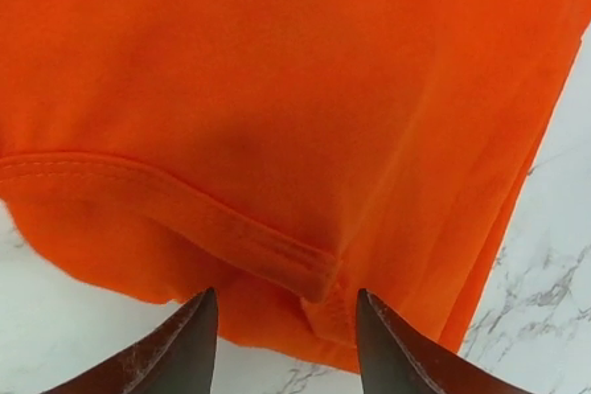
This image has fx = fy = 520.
Q: Determine whether the bright orange-red cloth t-shirt located at [288, 115] is within 9.8 cm of the end-effector fingertips. Reply YES or NO.
A: YES.
